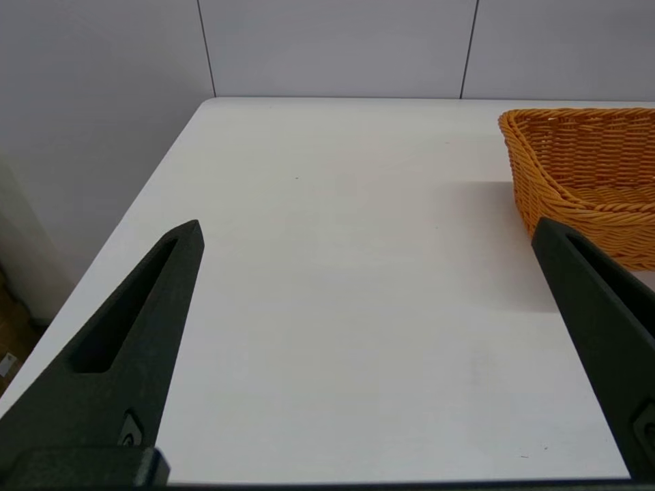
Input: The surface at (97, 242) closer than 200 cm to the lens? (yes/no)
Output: Yes
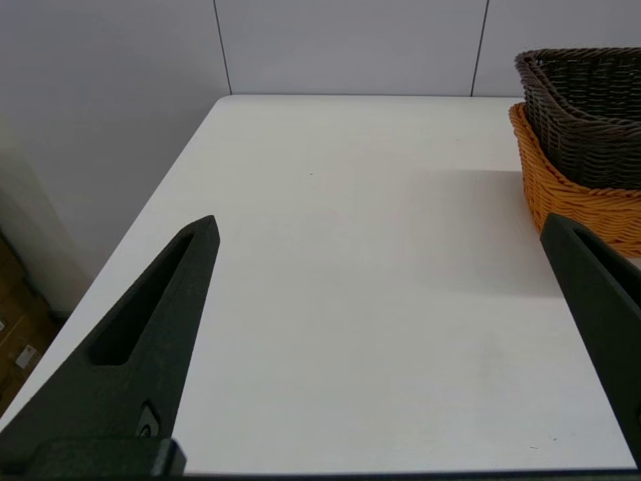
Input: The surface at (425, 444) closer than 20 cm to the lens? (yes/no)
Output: No
